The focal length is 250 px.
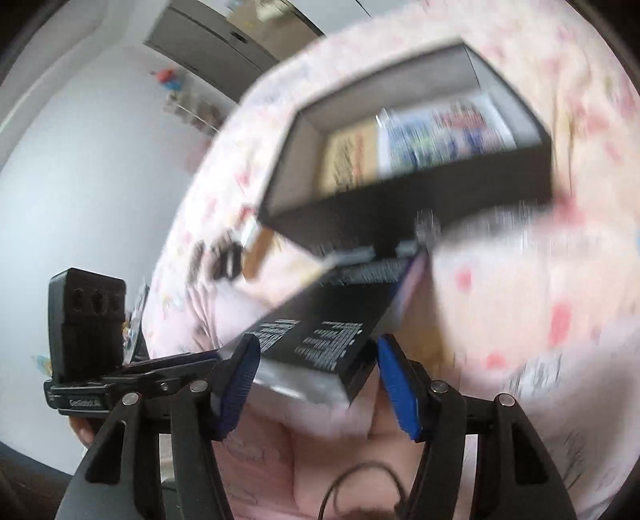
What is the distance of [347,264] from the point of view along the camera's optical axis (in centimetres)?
26.5

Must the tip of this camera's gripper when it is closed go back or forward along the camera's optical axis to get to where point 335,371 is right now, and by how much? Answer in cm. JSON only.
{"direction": "back", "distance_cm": 2.8}

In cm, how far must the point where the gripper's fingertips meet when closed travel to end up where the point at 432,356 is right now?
11.4

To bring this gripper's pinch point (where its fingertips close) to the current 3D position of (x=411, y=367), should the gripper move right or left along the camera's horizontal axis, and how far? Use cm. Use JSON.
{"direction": "right", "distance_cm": 3.4}

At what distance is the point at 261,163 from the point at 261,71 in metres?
2.179

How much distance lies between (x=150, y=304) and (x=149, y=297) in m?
0.071

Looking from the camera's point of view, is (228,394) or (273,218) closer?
(228,394)

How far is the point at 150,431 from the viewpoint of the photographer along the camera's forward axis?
53mm

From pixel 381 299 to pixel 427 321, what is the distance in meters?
0.067

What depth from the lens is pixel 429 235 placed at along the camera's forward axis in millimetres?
221

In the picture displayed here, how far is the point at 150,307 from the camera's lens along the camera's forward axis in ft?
2.544

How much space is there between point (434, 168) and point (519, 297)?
117 mm

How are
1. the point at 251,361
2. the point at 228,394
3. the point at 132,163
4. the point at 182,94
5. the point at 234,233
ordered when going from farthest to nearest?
the point at 182,94
the point at 132,163
the point at 234,233
the point at 251,361
the point at 228,394

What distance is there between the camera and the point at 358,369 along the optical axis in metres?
0.108

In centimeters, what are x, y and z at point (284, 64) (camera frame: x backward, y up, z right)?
(-94.3, 108.9, -17.9)

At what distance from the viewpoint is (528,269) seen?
5.41 inches

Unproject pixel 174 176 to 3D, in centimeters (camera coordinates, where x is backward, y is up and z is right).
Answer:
(-188.2, 88.1, -134.7)

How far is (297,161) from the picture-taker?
33.2 centimetres

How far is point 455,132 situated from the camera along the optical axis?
0.681 ft

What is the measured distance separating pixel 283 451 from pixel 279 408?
0.058 metres

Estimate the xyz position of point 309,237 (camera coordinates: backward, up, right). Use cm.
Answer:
(-27.9, 3.9, -1.0)

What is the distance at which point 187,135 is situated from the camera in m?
1.955

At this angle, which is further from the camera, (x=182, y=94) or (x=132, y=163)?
(x=182, y=94)

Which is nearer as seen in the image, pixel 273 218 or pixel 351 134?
pixel 273 218

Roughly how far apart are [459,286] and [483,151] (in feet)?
0.369

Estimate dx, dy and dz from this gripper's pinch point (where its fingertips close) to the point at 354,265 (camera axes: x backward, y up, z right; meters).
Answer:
(-0.127, 0.042, 0.037)

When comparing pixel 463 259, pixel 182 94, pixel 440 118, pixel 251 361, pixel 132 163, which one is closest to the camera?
pixel 251 361
